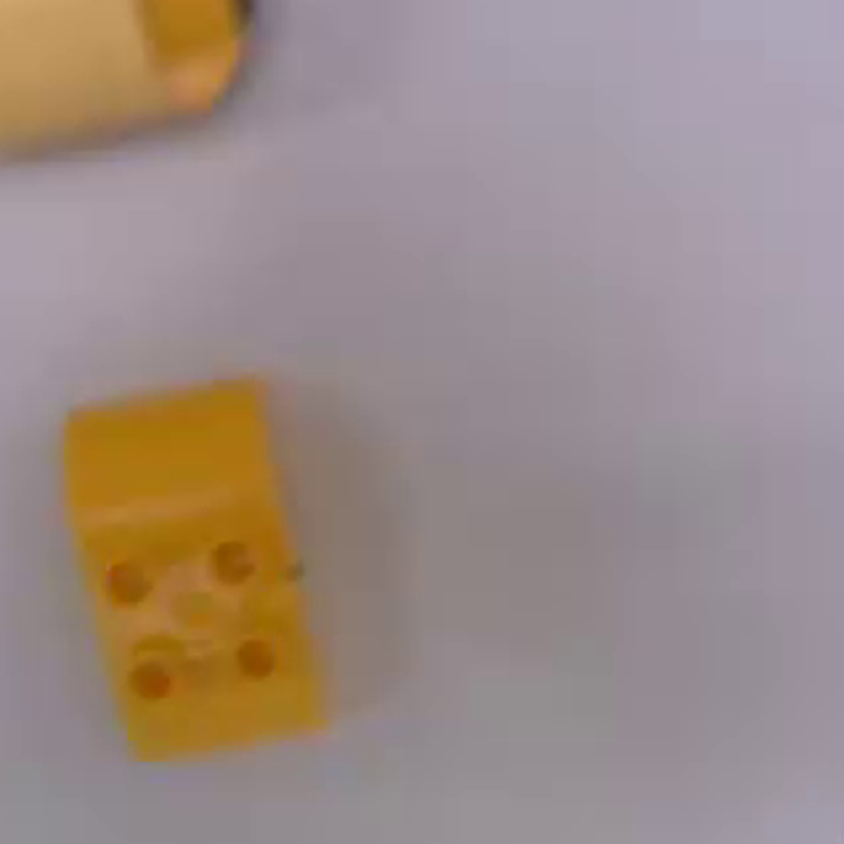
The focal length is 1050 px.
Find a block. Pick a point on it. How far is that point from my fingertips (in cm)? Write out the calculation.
Where the fingertips would meet: at (350, 815), depth ≈ 9.5 cm
Block: at (197, 566), depth ≈ 15.2 cm
Ahead = object depth - fingertip depth = 15.2 - 9.5 = 5.7 cm
Right of the fingertips ≈ -2.2 cm
Down from the fingertips ≈ -1.5 cm
Total distance = sqrt(ahead^2 + right^2 + down^2) = sqrt(5.7^2 + (-2.2)^2 + (-1.5)^2) = 6.3 cm
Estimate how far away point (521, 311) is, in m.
0.171
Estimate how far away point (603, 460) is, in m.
0.177
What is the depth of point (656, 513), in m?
0.180
